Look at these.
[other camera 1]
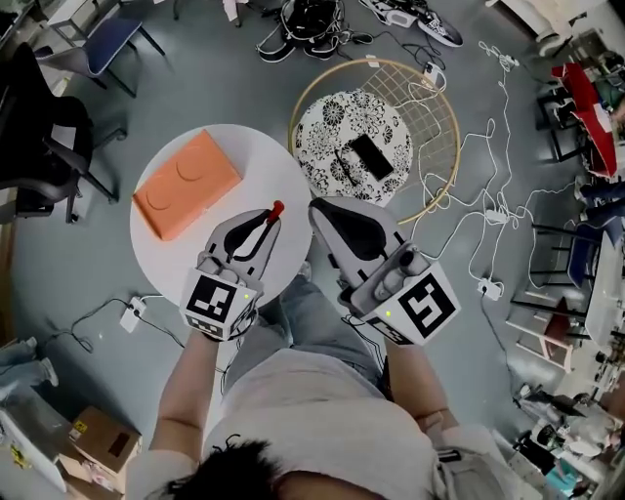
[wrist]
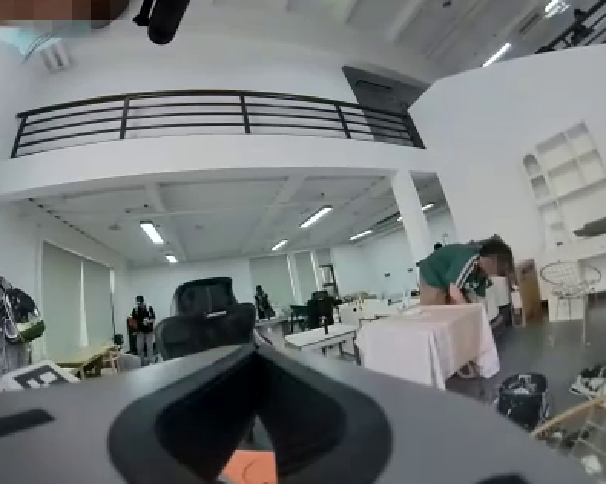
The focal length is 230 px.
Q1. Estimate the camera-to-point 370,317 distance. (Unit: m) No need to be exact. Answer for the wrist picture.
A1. ~2.9 m

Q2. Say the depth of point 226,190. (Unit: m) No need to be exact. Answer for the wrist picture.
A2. ~3.1 m

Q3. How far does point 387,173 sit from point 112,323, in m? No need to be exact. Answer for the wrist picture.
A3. ~6.9 m

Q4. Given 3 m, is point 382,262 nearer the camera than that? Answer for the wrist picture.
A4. no

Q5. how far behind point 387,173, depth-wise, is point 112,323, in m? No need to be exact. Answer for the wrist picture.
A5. ~1.4 m

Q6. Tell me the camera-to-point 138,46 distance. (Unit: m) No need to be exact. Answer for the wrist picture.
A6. ~2.3 m

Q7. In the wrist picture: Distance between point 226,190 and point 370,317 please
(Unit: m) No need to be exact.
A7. ~2.6 m

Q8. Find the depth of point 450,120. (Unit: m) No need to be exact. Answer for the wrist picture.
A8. ~3.0 m

